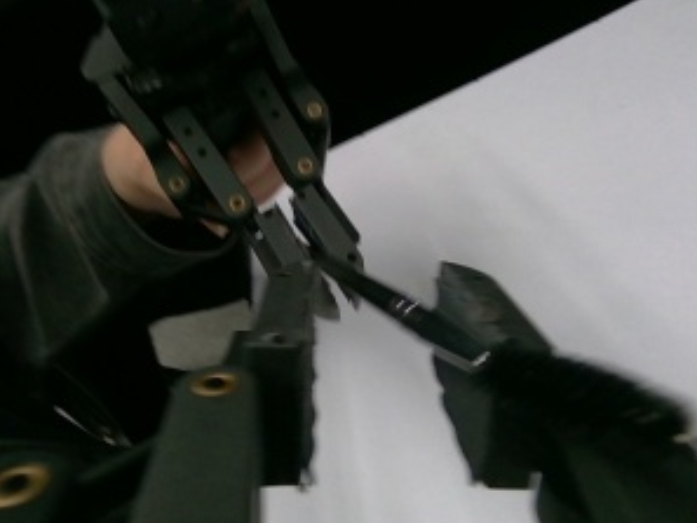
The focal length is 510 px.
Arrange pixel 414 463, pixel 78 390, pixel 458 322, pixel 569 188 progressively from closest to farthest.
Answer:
pixel 458 322 < pixel 414 463 < pixel 569 188 < pixel 78 390

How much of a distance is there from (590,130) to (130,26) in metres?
0.315

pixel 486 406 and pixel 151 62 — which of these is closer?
pixel 486 406

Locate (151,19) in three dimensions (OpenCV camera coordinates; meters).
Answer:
(-0.066, -0.081, 0.168)

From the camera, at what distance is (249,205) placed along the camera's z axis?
0.565 feet

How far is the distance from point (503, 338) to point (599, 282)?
208 millimetres

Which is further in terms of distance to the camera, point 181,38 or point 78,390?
point 78,390

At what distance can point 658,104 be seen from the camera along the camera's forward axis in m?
0.355

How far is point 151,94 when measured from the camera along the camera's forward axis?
0.181 metres

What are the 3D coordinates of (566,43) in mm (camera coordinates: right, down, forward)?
(209, -209, 497)

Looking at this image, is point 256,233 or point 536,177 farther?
point 536,177

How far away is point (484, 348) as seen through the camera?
2.93 inches

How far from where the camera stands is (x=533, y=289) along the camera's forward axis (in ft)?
0.897

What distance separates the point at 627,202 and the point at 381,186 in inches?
7.62

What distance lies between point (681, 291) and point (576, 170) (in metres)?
0.128

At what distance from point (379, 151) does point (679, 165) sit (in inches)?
10.00

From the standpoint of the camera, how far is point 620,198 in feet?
0.980

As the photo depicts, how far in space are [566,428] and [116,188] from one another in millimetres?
265

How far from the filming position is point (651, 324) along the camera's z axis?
8.96 inches

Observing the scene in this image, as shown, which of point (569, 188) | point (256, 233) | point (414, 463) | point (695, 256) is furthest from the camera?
point (569, 188)

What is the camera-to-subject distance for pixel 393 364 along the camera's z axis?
275 mm

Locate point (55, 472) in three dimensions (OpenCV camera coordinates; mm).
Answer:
(-33, 24, 55)

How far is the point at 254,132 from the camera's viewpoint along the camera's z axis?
0.218m
